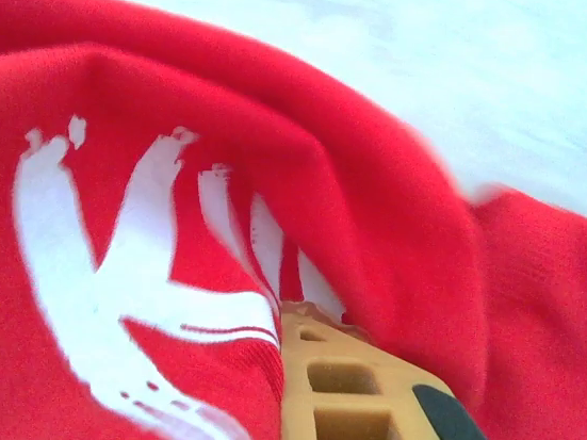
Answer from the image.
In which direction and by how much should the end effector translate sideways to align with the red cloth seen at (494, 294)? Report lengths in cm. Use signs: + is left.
-8.0
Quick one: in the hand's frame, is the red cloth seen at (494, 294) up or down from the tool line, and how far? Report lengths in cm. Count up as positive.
-3.3
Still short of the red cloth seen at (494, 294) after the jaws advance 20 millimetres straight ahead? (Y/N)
Y
